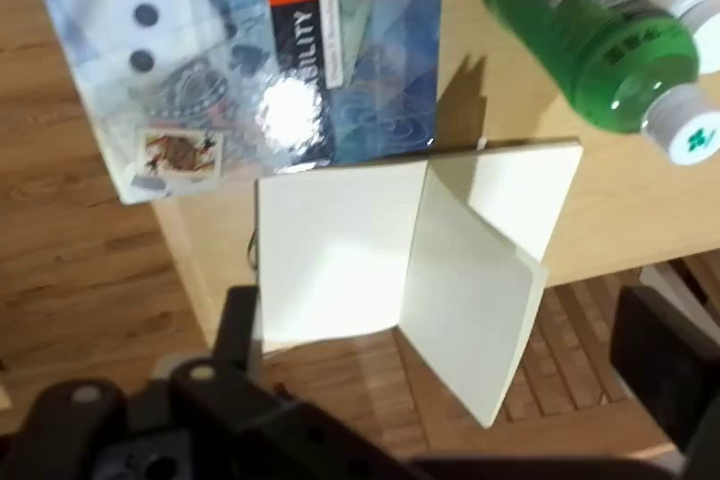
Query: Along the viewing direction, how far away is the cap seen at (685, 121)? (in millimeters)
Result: 301
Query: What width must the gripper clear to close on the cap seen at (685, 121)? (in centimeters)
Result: 3.7
